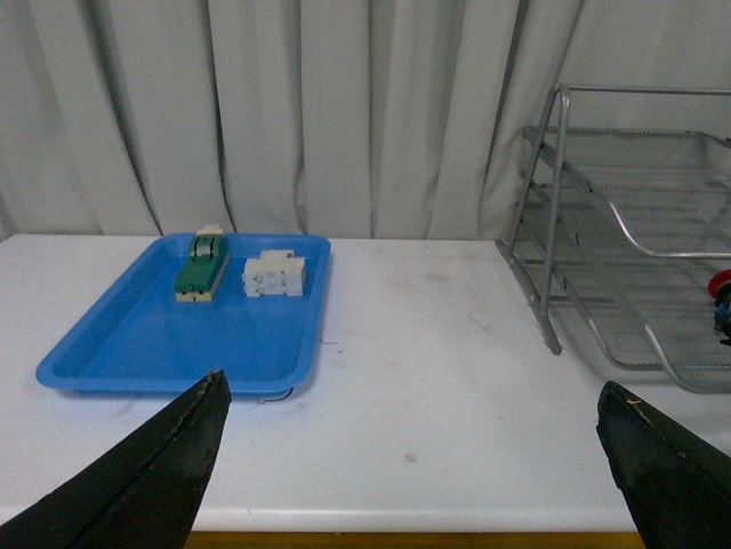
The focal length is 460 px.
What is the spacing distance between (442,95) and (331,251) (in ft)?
0.908

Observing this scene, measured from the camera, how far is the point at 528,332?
544 millimetres

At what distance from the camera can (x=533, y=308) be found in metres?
0.577

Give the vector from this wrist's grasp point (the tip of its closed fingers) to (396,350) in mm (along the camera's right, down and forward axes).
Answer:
(27, 56, 408)

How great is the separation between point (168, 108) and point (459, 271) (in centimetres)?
46.6

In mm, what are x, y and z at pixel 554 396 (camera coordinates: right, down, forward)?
(189, 114, 452)

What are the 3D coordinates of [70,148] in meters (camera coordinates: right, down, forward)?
(-0.425, -0.192, 0.651)

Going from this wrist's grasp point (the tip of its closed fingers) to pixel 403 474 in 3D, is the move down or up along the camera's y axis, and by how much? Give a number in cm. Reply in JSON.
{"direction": "down", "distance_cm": 13.6}

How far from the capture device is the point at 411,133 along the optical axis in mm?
641

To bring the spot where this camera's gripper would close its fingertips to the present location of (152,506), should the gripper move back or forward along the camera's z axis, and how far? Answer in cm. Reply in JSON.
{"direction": "back", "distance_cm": 3.0}

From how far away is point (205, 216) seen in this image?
72.1cm

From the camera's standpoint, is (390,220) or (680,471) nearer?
(680,471)

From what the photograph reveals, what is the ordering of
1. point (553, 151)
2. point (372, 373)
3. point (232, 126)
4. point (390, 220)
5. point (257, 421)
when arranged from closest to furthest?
point (257, 421) < point (372, 373) < point (553, 151) < point (232, 126) < point (390, 220)

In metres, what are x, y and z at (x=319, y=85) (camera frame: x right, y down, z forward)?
(-0.060, -0.256, 0.595)

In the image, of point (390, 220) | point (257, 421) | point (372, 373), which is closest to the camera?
point (257, 421)

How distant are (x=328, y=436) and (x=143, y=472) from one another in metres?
0.353

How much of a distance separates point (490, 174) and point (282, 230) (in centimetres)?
33.3

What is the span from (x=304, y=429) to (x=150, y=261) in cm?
36.6

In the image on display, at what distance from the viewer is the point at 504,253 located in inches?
28.21

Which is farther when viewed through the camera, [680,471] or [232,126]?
[232,126]

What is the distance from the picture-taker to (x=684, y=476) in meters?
0.075

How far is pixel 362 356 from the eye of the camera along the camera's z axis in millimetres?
501

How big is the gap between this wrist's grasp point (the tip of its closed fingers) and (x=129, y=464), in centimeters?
5.6

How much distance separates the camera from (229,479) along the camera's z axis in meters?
0.364

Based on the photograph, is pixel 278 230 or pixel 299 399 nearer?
pixel 299 399

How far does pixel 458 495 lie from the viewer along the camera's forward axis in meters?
0.355

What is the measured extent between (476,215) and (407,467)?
1.463ft
